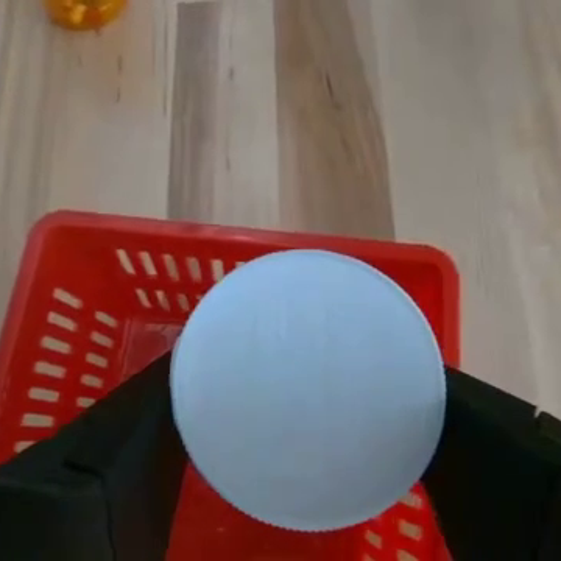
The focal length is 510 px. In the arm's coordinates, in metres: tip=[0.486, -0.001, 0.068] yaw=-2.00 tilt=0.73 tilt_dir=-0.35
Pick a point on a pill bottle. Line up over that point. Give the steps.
Pill bottle: pixel (307, 387)
Going straight down, the gripper lands at: (303, 367)
Gap right in the image ≈ 0.000 m
Gap up in the image ≈ -0.009 m
Image right, in the arm's axes = (cos(yaw), sin(yaw)) = (cos(-2.00), sin(-2.00)) = (-0.416, -0.909)
Image up, in the arm's axes = (-sin(yaw), cos(yaw)) = (0.909, -0.416)
Move = gap right · image right + gap up · image up = 0.000 · (-0.416, -0.909) + (-0.009) · (0.909, -0.416) = (-0.008, 0.004) m
Goal = tip + move = (0.486, -0.001) + (-0.008, 0.004) = (0.478, 0.003) m
Length of the move = √((-0.008)² + 0.004²) = 0.009 m
Lined up to begin with (within 0.02 m)? 0.009 < 0.02, so yes
